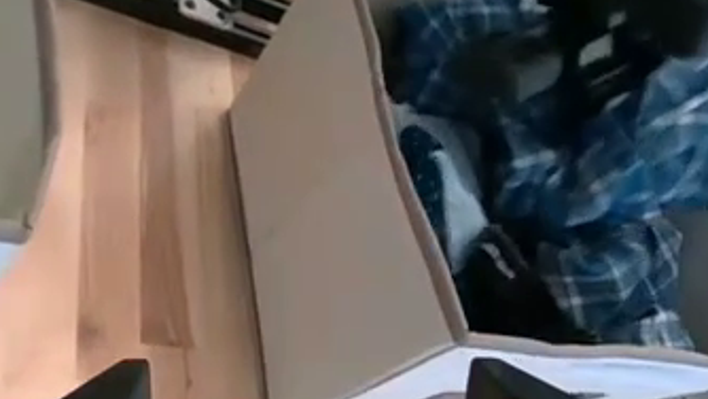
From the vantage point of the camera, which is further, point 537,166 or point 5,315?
point 537,166

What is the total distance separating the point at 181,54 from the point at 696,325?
447mm

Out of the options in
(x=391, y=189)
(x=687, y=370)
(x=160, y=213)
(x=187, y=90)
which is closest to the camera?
(x=391, y=189)

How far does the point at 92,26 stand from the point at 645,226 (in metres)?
0.432

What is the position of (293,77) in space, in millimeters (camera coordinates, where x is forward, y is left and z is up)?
(479, 43, 82)

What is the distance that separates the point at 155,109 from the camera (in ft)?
1.770

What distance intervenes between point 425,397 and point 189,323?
0.545 ft

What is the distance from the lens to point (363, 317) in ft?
1.263

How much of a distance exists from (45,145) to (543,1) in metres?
0.301

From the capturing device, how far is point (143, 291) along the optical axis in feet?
1.488

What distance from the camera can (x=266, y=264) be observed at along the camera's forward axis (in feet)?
1.613

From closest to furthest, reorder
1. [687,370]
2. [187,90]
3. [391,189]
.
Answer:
[391,189]
[687,370]
[187,90]

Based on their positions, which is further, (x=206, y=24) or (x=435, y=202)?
(x=206, y=24)

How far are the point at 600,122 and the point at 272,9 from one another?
0.342 m

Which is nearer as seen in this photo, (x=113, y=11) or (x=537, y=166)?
(x=537, y=166)

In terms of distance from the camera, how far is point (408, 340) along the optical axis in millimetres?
350

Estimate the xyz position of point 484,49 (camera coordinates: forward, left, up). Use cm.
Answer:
(41.1, -6.9, 8.2)

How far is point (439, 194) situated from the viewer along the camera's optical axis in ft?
1.469

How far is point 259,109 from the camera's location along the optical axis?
526 millimetres

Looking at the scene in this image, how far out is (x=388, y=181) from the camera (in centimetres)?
36.8

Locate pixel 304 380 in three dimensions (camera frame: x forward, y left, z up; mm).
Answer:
(433, 32, -116)

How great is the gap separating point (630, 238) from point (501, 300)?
0.305ft

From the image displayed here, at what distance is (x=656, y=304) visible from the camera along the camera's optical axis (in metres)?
0.485
